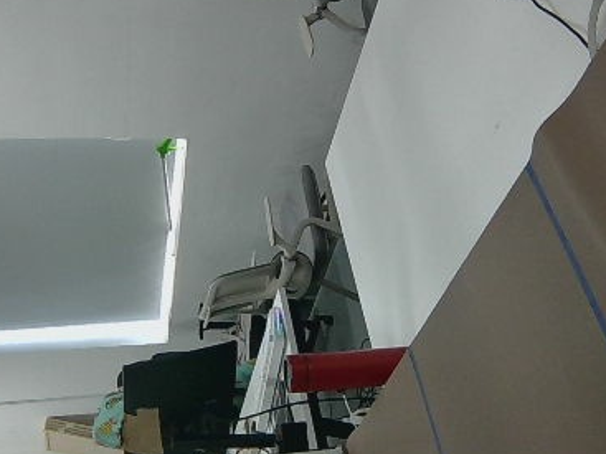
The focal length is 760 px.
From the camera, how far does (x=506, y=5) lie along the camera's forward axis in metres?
1.013

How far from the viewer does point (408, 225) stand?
134.4 cm

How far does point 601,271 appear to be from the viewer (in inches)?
26.65

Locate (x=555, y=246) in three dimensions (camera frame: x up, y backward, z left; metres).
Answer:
(-0.019, -0.745, -0.246)

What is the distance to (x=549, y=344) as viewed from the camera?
76.1 centimetres

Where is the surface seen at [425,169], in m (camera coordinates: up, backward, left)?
(0.096, -1.270, -0.203)

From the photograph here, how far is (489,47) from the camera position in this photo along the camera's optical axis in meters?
1.054

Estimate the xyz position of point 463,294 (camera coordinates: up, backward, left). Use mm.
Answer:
(-82, -932, -195)

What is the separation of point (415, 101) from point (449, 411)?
0.557 m

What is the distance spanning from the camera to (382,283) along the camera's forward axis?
57.98 inches

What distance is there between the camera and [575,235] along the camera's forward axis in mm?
712

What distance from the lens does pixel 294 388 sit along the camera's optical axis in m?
1.288

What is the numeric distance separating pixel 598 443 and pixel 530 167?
27.2 centimetres

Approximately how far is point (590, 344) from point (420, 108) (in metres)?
0.666

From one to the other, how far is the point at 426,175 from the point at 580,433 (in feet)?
2.012

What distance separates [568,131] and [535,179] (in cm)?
7.4

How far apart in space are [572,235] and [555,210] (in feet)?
0.114

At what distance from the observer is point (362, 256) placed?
157.2 cm
